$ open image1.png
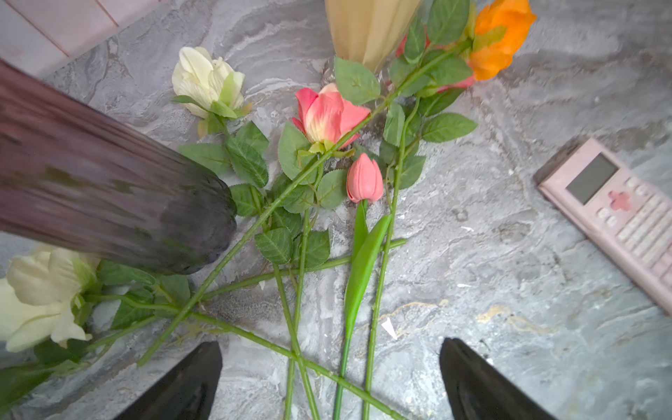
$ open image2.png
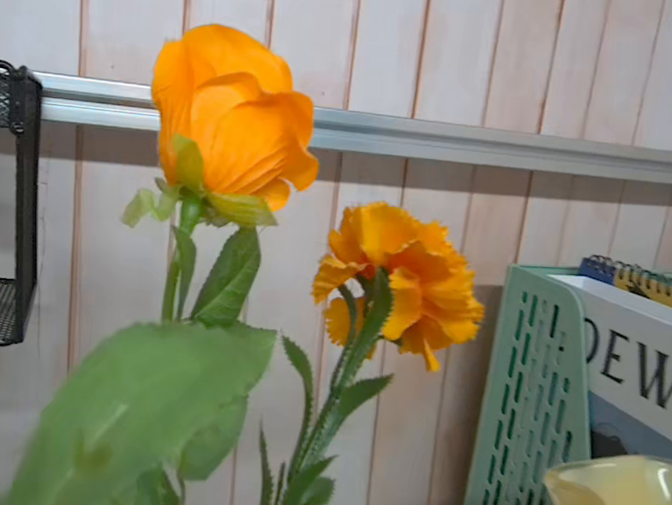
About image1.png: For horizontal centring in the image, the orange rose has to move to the left.
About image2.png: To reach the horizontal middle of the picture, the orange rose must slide right.
